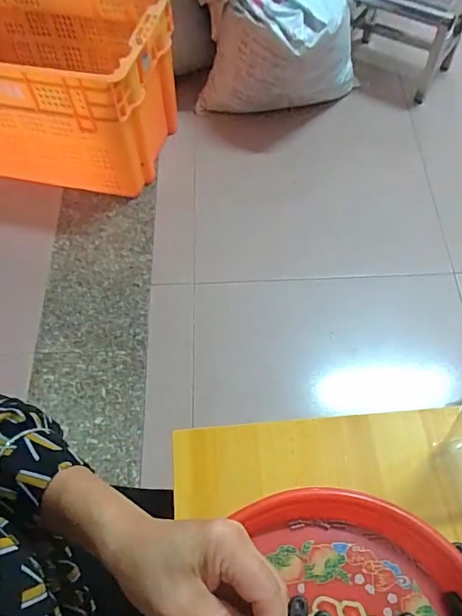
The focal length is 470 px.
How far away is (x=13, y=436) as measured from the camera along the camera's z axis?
1.096 feet

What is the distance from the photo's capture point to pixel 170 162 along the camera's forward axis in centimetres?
151.4

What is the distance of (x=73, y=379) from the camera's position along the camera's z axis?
1.02m

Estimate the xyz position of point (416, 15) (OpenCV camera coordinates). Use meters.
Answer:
(0.523, -0.786, 1.505)

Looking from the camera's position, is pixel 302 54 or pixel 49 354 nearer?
pixel 49 354

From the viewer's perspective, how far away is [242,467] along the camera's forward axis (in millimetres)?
388

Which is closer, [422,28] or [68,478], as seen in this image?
[68,478]

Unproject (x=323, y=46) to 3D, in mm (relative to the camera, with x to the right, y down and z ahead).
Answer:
(228, -609, 1295)

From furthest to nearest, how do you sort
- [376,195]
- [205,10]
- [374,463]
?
[376,195]
[205,10]
[374,463]

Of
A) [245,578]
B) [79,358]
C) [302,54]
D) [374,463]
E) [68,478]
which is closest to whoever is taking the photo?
[245,578]

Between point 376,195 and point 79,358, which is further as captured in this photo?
point 376,195

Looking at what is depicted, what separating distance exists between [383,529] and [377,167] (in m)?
1.43

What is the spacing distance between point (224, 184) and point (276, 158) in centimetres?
16.9

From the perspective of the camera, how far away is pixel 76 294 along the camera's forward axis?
1.16 metres

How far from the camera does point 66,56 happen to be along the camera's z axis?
152.4 cm

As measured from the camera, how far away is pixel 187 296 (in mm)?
1136

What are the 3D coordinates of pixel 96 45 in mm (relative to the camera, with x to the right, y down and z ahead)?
(-367, -686, 1461)

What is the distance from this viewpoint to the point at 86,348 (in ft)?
3.49

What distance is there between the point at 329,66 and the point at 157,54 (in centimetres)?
44.7

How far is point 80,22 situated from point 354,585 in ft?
5.04

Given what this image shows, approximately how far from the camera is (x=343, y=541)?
33.8 centimetres

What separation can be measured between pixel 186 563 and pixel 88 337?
2.932ft

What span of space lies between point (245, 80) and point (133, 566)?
1346mm
